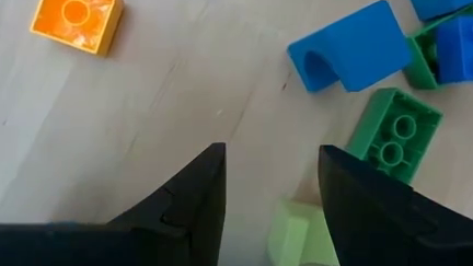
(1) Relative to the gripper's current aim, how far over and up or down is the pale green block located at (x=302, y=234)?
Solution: It needs 2.5 centimeters to the right and 6.8 centimeters down.
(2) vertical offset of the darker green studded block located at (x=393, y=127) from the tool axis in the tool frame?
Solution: The up/down move of the end effector in its own frame that lines it up with the darker green studded block located at (x=393, y=127) is 2.3 centimeters down.
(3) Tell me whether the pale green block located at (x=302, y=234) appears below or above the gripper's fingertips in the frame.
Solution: The pale green block located at (x=302, y=234) appears below the gripper's fingertips in the frame.
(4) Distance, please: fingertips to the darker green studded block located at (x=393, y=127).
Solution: Estimated at 10.9 centimeters.
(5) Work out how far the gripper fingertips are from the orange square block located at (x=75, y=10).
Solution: The orange square block located at (x=75, y=10) is 12.0 centimeters away.
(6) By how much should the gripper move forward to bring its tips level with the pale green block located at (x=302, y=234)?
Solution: Roughly 4.5 centimeters ahead of the tips.
